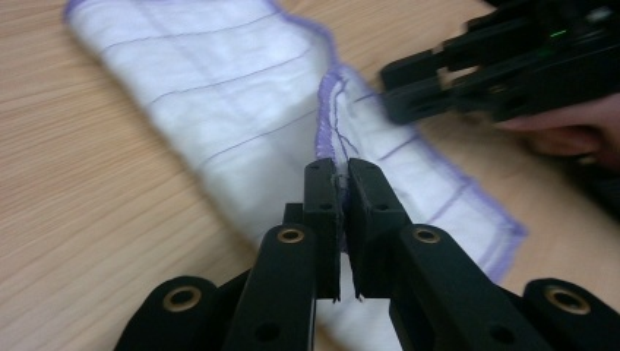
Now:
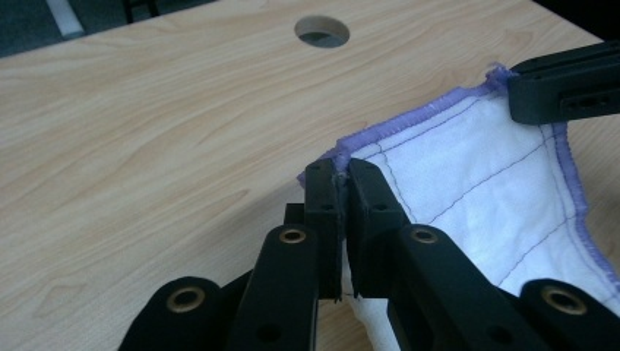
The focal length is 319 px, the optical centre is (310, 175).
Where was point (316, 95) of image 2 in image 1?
out of view
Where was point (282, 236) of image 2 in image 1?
on the gripper
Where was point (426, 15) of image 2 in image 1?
out of view
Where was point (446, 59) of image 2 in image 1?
out of view
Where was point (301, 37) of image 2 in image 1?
out of view
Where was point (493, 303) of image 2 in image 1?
on the gripper
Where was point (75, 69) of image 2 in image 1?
out of view
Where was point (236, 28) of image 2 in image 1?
out of view
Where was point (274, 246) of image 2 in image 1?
on the gripper
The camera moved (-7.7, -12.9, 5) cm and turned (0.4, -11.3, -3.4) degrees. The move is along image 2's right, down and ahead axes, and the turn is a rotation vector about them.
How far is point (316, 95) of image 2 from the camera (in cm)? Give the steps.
Match in image 1: out of view, so can't triangulate
Depth by eye ~ 23.7 cm
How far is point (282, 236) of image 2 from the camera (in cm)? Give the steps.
Match in image 1: it moves with the camera, so can't triangulate
Depth by eye ~ 7.2 cm
